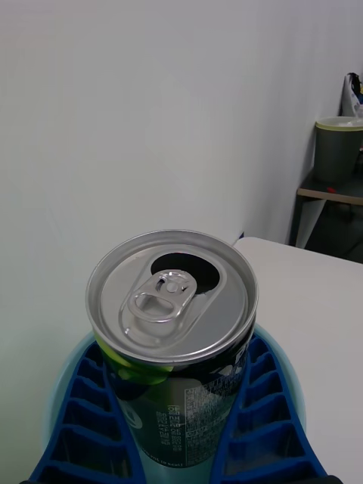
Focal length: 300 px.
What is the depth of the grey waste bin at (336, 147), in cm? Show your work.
Physical size: about 28.4 cm
Edge pixels: (337, 183), (339, 116)
Size in the image = sqrt((339 - 337)^2 + (183 - 116)^2) = 67 px
Distance from the camera = focal length * physical size / size in the image = 300 * 28.4 / 67 = 127.2 cm
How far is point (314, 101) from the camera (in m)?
1.117
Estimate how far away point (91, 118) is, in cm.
28.8
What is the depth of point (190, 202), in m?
0.498
